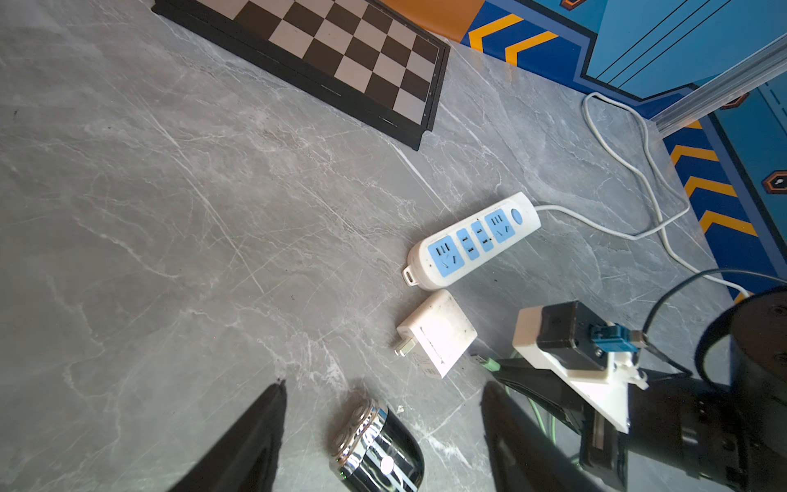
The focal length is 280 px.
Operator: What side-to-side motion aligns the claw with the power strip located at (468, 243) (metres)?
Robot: Looks like 0.09m right.
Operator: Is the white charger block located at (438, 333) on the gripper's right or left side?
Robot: My answer: right.
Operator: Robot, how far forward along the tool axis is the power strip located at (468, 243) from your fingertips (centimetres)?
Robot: It's 21cm.
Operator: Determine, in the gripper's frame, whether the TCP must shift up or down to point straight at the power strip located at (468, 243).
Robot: The gripper should go down.
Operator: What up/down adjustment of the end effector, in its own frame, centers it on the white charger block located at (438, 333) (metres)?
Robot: The gripper should go 0.10m down.
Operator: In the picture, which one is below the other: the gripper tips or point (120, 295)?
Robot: The gripper tips appear below point (120, 295) in the picture.
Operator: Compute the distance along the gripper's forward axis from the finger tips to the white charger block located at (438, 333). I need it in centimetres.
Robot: It's 13cm.
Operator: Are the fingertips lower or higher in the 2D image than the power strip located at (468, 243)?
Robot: In the 2D image, the fingertips appear lower than the power strip located at (468, 243).
